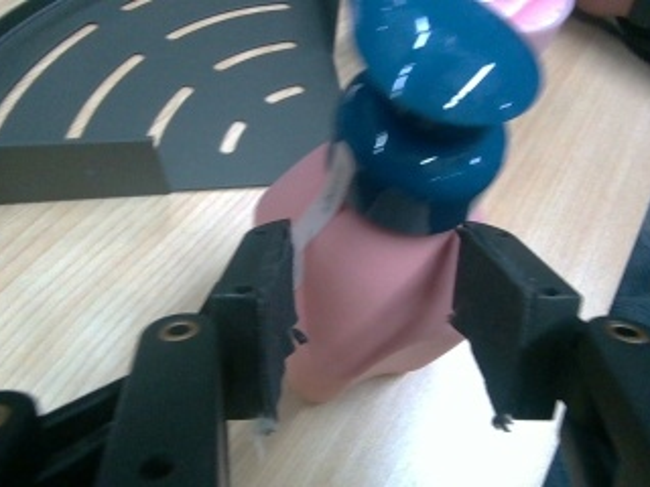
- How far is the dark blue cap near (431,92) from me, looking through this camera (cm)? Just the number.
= 7.9
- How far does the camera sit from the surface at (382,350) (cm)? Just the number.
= 13.1
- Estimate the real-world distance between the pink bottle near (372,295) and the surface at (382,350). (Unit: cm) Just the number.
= 2.1
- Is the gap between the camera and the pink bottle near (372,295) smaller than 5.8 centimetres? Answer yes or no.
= No
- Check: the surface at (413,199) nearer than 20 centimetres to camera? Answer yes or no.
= Yes
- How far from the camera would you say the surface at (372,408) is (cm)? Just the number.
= 18.6
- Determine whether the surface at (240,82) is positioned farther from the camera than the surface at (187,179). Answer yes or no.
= Yes
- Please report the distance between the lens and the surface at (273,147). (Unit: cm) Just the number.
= 24.7
